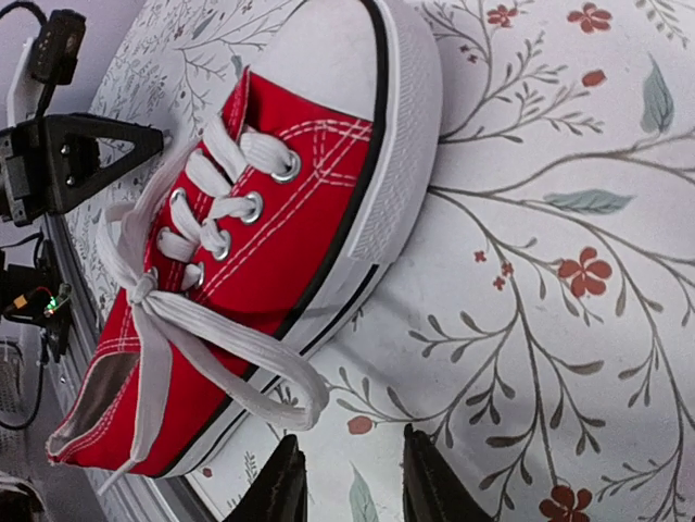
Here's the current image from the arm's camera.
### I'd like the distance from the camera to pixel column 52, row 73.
It's about 17.0 cm away.

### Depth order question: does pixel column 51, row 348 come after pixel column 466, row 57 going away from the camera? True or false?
true

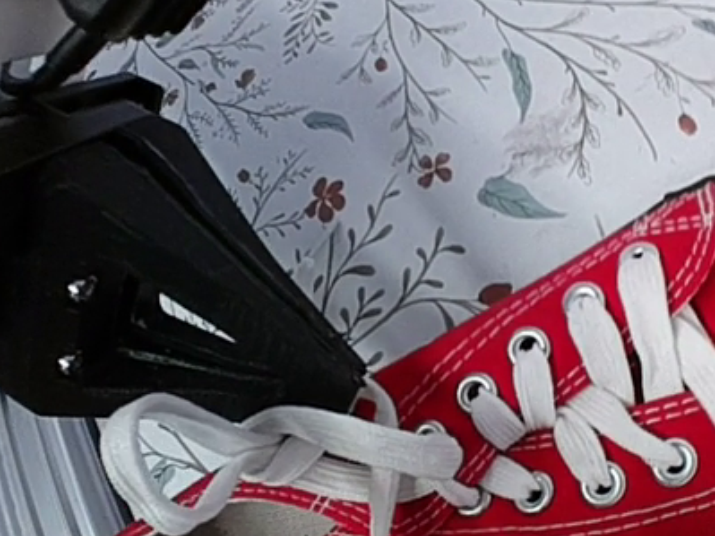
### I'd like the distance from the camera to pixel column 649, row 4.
It's about 19.4 cm away.

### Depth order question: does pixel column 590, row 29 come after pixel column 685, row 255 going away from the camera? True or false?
true

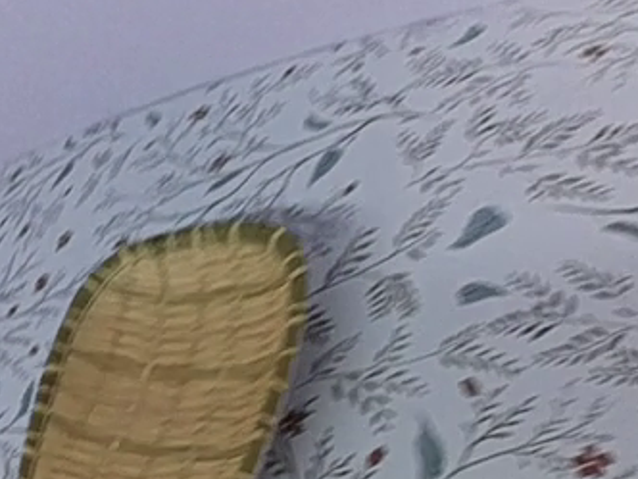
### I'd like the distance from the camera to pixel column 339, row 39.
It's about 48.8 cm away.

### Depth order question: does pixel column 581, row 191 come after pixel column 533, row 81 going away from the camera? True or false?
false

